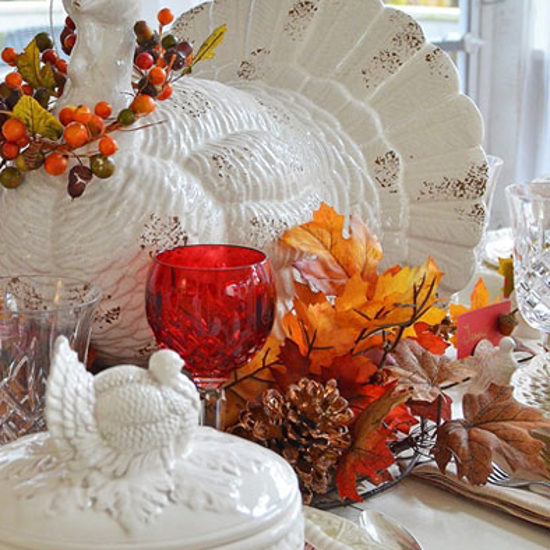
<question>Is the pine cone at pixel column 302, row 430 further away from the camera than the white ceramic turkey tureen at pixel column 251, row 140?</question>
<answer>no</answer>
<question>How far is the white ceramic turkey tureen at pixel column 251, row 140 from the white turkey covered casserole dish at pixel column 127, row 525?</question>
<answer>42.0 centimetres</answer>
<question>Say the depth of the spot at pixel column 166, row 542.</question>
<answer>80.8 centimetres</answer>
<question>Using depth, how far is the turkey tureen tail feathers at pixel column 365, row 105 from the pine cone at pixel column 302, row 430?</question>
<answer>34.3 centimetres</answer>
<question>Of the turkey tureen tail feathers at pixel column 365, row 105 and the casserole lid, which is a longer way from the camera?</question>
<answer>the turkey tureen tail feathers</answer>
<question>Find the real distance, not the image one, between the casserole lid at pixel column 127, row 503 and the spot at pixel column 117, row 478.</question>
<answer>1.5 centimetres</answer>
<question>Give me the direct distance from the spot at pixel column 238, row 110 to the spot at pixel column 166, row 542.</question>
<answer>45.7 centimetres</answer>
